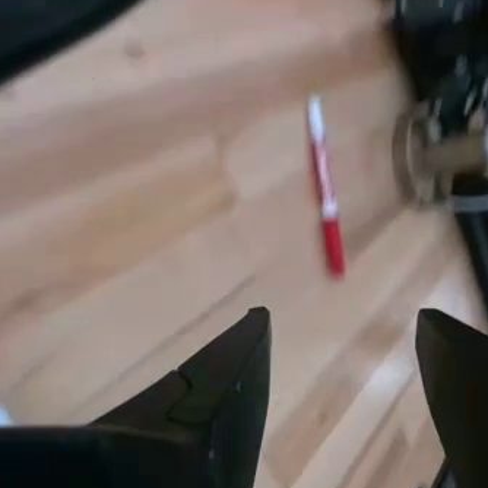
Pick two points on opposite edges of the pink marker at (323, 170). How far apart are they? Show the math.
Actual size ≈ 14.0 cm
Edge pixels: (314, 97), (338, 275)
Size in the image = √((338 - 314)² + (275 - 97)²) = 180 px
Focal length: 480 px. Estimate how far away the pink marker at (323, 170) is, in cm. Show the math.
Distance = focal length · actual size / size in the image = 480 · 14.0 / 180 = 37.3 cm
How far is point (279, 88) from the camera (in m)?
0.343
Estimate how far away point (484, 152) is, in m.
0.433
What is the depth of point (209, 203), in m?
0.283
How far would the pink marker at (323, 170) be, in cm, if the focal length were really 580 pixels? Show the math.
Distance = focal length · actual size / size in the image = 580 · 14.0 / 180 = 45.1 cm
